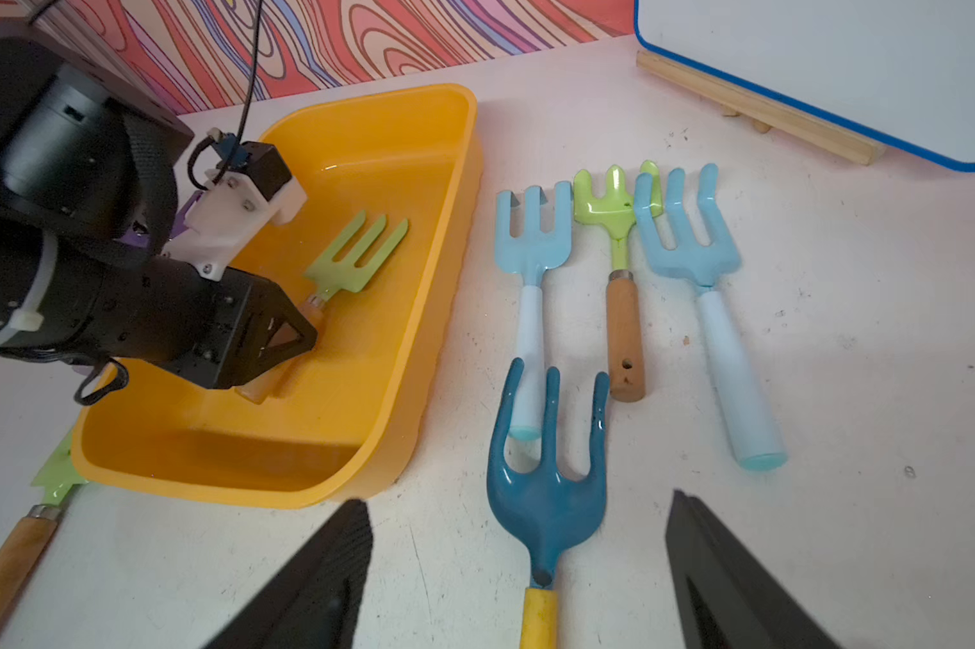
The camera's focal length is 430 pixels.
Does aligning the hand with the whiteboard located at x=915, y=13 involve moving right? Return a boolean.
true

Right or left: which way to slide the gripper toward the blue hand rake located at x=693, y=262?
right

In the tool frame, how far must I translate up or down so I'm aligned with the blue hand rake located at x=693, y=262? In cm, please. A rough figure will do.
down: 4 centimeters

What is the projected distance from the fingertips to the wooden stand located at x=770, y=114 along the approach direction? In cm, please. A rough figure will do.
30 centimeters

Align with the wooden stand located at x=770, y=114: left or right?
right

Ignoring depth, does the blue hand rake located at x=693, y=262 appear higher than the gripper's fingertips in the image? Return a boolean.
true

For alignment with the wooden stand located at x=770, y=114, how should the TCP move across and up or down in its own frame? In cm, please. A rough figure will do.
right: 19 centimeters, up: 4 centimeters

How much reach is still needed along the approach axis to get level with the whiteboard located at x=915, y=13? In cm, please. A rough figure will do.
22 centimeters

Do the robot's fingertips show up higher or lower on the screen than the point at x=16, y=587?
higher

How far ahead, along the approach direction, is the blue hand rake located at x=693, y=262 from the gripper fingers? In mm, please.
225 millimeters

